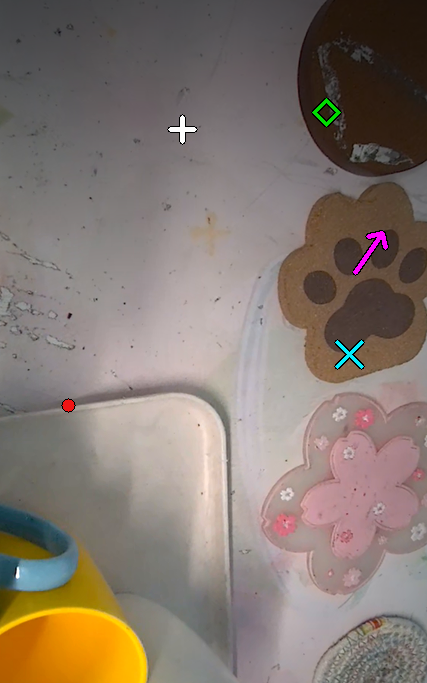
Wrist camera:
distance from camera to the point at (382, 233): 36 cm.
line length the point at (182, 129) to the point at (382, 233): 14 cm.
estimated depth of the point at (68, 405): 28 cm.
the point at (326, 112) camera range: 33 cm.
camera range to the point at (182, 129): 30 cm.
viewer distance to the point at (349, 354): 37 cm.
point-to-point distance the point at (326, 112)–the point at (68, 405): 22 cm.
